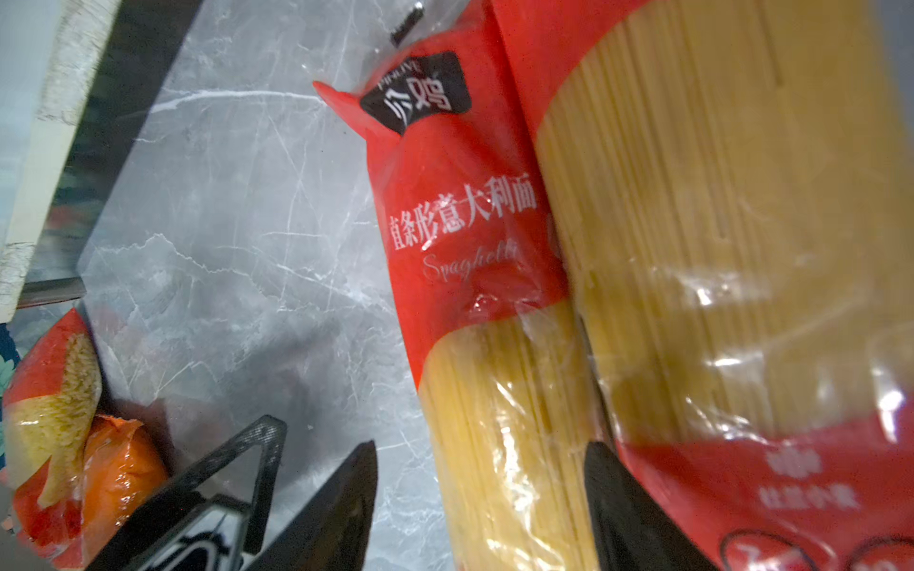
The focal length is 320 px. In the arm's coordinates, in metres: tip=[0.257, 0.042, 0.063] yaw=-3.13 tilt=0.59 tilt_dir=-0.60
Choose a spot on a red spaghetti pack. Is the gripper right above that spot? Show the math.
Red spaghetti pack: pixel (494, 248)
Where the gripper would land: (497, 427)
Offset right in the image ≈ -0.001 m
Offset up in the image ≈ 0.057 m
Image right, in the arm's axes = (cos(yaw), sin(yaw)) = (cos(-3.13), sin(-3.13)) = (-1.000, -0.012)
Image up, in the arm's axes = (-sin(yaw), cos(yaw)) = (0.012, -1.000)
Move = offset right · image right + offset up · image up = -0.001 · (-1.000, -0.012) + 0.057 · (0.012, -1.000) = (0.002, -0.057) m
Goal = tip + move = (0.257, 0.042) + (0.002, -0.057) = (0.259, -0.015) m
Distance to move = √(0.002² + (-0.057)²) = 0.057 m
Lined up (within 0.02 m)? 0.057 ≥ 0.02, so no
